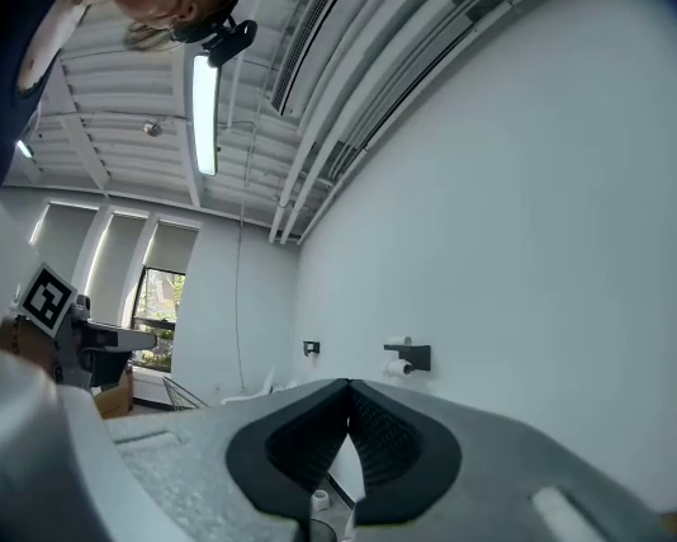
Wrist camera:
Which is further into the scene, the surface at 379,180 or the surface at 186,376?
The surface at 186,376

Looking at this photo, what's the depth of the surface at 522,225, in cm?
42.3 cm

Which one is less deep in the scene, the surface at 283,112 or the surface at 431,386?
The surface at 431,386

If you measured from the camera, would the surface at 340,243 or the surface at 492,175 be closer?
The surface at 492,175

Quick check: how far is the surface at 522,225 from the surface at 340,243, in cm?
130.3 cm

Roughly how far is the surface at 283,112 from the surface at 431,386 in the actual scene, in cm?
186.1 cm

